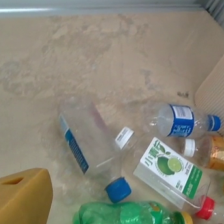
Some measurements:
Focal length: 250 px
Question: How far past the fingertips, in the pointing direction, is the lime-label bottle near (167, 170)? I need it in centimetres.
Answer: 21.0 cm

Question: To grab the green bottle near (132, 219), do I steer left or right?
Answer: Left

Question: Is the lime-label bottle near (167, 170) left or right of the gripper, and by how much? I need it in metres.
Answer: Right: 0.035 m

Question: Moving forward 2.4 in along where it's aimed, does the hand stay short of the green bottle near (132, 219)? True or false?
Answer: True

